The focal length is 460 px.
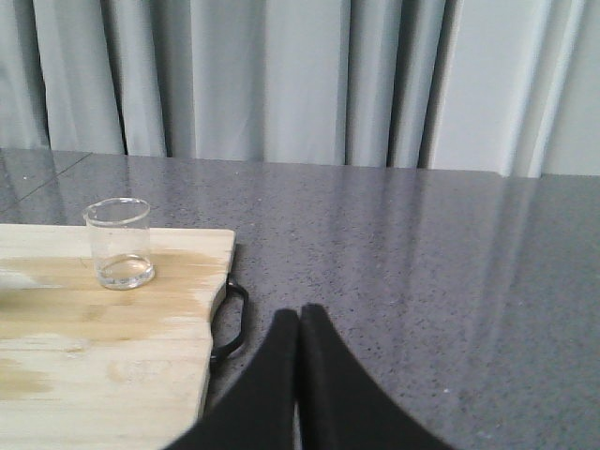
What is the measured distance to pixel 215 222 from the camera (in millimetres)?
528

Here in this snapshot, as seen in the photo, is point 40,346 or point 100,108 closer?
point 40,346

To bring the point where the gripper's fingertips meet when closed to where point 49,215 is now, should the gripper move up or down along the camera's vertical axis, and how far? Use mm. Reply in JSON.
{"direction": "up", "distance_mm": 32}

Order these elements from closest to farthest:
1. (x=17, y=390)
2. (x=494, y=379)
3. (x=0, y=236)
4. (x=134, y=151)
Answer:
(x=17, y=390), (x=494, y=379), (x=0, y=236), (x=134, y=151)

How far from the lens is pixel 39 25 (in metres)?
0.67

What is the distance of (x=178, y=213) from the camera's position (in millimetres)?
548

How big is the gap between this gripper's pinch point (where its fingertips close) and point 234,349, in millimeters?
213

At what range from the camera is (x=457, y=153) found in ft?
2.48

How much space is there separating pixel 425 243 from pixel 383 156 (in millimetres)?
295

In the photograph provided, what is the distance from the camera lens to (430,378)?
12.22 inches

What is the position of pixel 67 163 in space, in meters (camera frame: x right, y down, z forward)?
(-0.354, -0.077, 0.694)

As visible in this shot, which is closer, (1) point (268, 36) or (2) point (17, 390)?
(2) point (17, 390)

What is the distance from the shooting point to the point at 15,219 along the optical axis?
0.51m

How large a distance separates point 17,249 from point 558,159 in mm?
760

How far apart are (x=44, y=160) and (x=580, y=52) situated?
820 millimetres

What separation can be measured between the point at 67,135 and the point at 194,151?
7.82 inches

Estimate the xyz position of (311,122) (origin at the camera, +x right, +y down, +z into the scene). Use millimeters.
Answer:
(13, -149, 737)

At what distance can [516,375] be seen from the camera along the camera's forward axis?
0.32m

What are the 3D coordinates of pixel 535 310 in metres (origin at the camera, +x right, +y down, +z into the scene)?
(0.196, 0.081, 0.391)

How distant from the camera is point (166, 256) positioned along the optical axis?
1.362 ft

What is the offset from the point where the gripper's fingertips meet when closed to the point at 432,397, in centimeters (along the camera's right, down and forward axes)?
(8.1, 8.5, 17.7)

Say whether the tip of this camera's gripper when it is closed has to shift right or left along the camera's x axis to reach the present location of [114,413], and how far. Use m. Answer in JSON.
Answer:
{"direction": "left", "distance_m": 0.102}

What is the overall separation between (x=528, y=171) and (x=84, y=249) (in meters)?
0.66

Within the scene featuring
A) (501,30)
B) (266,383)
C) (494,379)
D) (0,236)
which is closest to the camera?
(266,383)

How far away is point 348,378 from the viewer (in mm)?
81

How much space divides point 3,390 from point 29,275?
137 millimetres

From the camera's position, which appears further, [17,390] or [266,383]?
[17,390]
